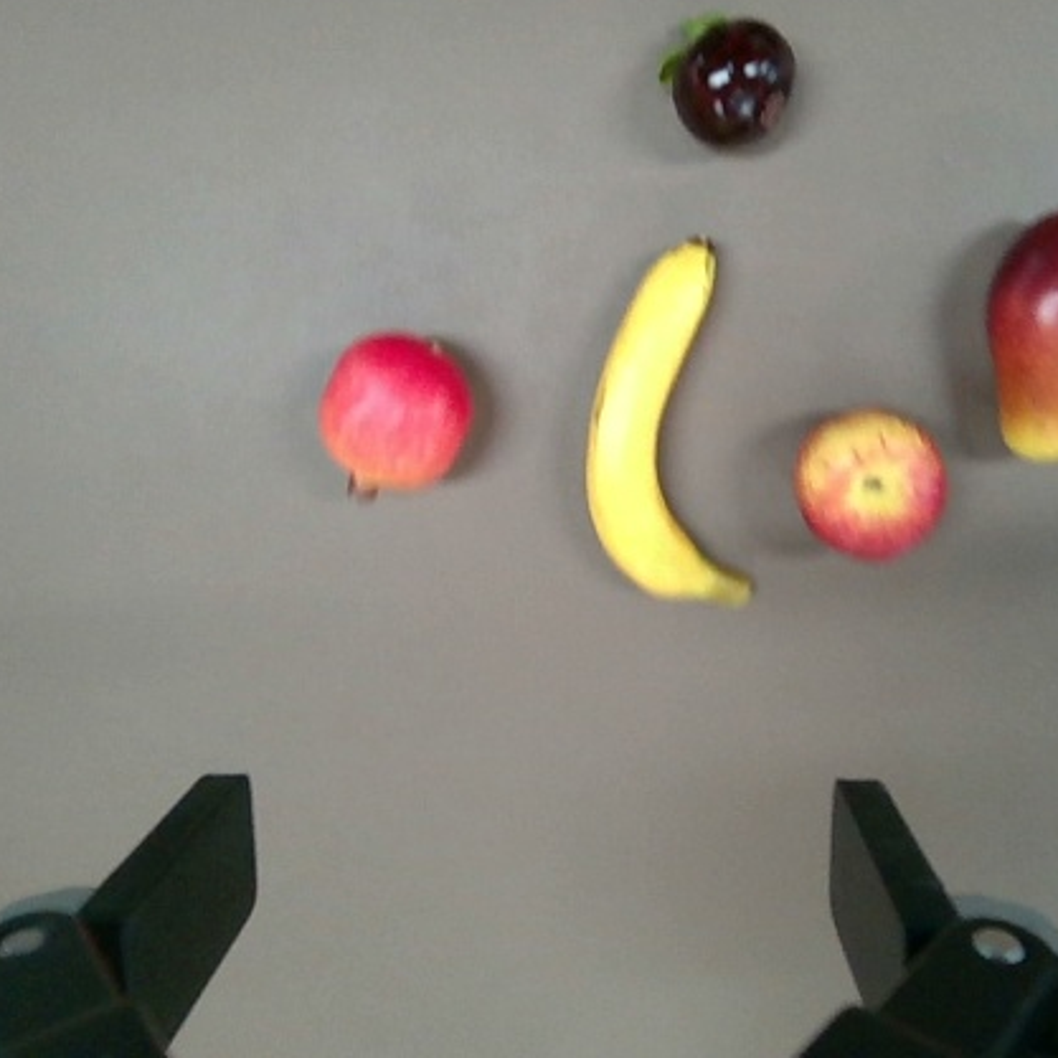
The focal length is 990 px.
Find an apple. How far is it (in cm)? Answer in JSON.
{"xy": [868, 468], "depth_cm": 46.3}
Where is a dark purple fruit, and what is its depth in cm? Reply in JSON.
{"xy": [729, 79], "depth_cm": 46.6}
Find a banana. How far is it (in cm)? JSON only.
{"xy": [650, 549], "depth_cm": 50.9}
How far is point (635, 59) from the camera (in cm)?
51.4
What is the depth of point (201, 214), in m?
0.54
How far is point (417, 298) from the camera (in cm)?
53.7
